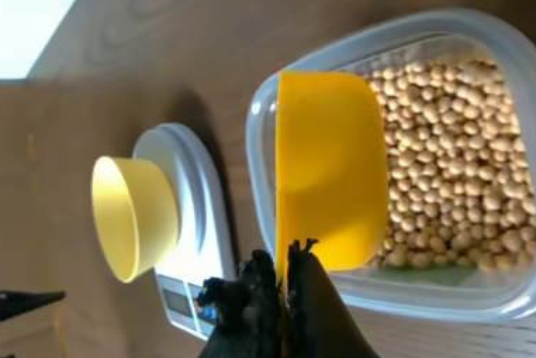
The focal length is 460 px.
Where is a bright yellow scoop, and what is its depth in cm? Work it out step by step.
Position in the image: (331, 144)
Edge pixels: (276, 174), (386, 174)
Apparent size = 386 - 276 = 110 px
True size: about 3.0 cm
Distance from the camera = focal length * true size / apparent size = 460 * 3.0 / 110 = 12.5 cm
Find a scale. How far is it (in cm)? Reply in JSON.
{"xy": [199, 260], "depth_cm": 43.3}
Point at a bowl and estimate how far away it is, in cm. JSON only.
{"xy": [456, 293], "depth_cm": 17.2}
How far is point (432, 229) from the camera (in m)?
0.20
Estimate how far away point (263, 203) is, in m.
0.26
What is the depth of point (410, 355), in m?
0.28
